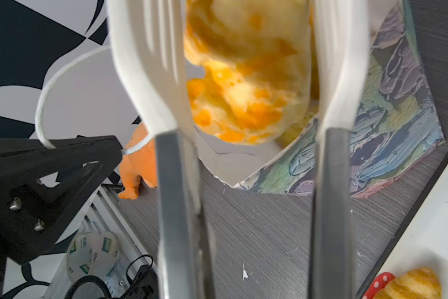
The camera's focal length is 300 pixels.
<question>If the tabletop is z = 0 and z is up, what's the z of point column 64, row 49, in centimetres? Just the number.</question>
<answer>17.4</answer>
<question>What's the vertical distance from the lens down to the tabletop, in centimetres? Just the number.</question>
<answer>38.9</answer>
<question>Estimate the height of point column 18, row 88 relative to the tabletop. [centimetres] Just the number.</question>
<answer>20.7</answer>
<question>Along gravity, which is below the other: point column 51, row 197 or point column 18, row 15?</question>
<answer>point column 18, row 15</answer>
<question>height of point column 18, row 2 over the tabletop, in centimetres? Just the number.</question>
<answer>25.0</answer>
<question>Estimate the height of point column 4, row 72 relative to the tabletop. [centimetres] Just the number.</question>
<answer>23.1</answer>
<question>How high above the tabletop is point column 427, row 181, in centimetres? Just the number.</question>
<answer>0.0</answer>
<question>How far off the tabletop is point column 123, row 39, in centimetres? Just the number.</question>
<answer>35.3</answer>
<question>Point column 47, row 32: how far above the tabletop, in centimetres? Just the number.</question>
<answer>20.4</answer>
